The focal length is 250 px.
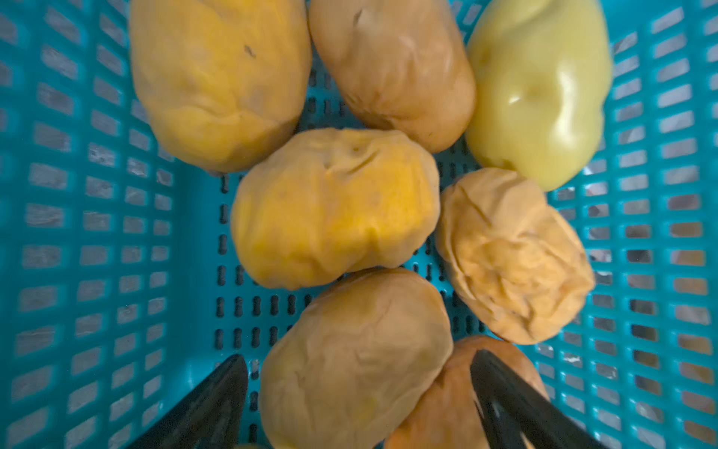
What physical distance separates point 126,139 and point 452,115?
0.441ft

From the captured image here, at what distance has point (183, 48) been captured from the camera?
0.080 metres

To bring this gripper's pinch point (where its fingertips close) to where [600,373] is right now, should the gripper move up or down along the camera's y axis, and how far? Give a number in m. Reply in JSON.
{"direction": "down", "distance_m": 0.018}

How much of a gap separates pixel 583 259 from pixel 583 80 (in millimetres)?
72

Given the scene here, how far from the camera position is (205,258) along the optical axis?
130mm

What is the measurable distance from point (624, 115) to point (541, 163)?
1.82 inches

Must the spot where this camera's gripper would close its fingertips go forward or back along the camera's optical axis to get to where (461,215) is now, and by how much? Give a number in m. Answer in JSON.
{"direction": "forward", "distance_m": 0.026}

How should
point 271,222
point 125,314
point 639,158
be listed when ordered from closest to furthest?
point 271,222
point 125,314
point 639,158

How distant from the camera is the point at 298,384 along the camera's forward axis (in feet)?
0.299

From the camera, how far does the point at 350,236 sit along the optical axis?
0.082 metres

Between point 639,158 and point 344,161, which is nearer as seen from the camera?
point 344,161

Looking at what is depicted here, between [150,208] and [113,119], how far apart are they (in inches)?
1.33

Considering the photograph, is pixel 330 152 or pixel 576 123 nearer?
pixel 330 152

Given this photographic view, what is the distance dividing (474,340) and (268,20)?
15.8cm

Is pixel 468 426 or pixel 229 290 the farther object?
pixel 229 290

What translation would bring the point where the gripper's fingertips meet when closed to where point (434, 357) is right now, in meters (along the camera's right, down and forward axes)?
(0.029, -0.004, 0.000)

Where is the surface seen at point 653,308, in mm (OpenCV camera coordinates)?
(139, 36, 117)

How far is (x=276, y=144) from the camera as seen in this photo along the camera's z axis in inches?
4.39

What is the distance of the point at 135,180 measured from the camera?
0.330 feet

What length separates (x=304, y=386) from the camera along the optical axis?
90mm

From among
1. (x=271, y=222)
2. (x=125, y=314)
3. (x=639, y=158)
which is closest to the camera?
(x=271, y=222)

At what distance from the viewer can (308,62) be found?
0.108 m

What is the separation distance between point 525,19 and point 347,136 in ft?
0.295

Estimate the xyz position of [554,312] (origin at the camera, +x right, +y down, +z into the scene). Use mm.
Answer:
(88, 36, 111)

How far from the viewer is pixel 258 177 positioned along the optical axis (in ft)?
0.275

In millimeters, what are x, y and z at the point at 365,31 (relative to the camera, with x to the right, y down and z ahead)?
(3, -68, 93)

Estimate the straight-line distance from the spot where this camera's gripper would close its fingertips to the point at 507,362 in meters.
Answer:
0.073
